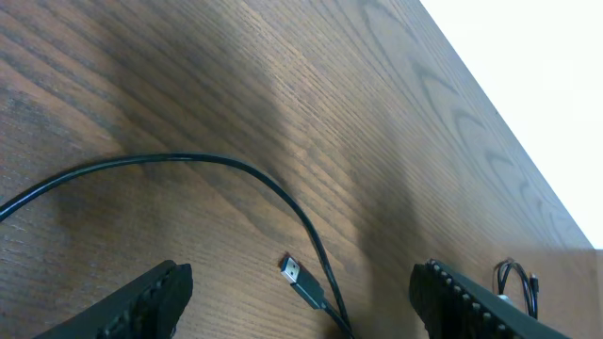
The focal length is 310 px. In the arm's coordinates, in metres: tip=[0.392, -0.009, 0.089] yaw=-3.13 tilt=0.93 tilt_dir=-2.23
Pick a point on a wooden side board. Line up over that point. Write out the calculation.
Wooden side board: pixel (321, 88)
Going straight down, the gripper lands at: (188, 260)
Gap right in the picture ≈ 0.096 m
Gap up in the picture ≈ 0.134 m
Picture right, in the arm's axes = (cos(yaw), sin(yaw)) = (cos(-3.13), sin(-3.13)) = (-1.000, -0.012)
Picture up, in the arm's axes = (-sin(yaw), cos(yaw)) = (0.012, -1.000)
Move = gap right × picture right + gap up × picture up = 0.096 × (-1.000, -0.012) + 0.134 × (0.012, -1.000) = (-0.094, -0.135) m
Goal = tip + move = (0.392, -0.009) + (-0.094, -0.135) = (0.298, -0.144) m
Length of the move = √((-0.094)² + (-0.135)²) = 0.165 m
Already lined up (within 0.02 m)? 0.165 ≥ 0.02, so no
